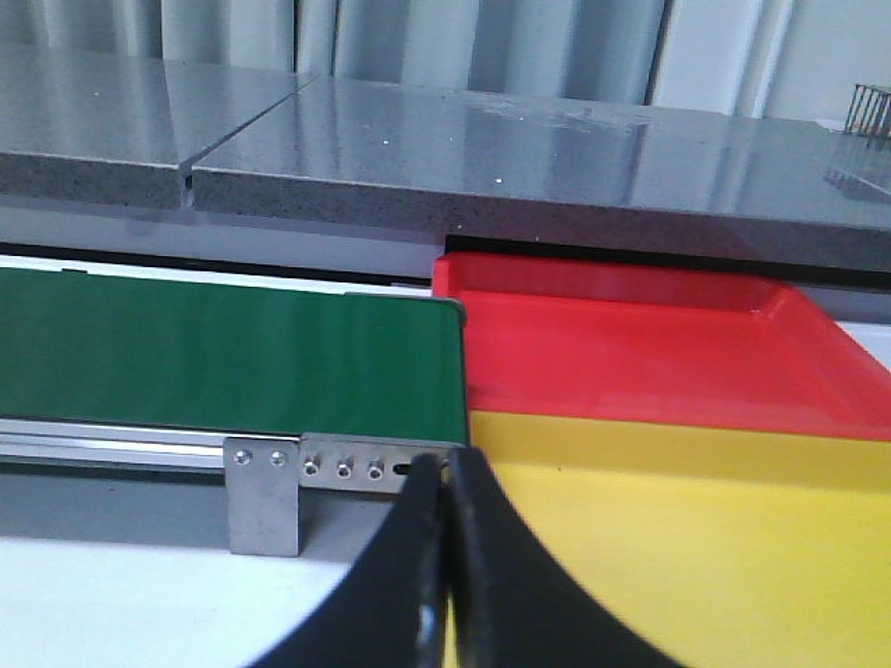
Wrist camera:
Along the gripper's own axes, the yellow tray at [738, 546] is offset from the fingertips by 151 millimeters to the right, 168 millimeters down and 200 millimeters forward.
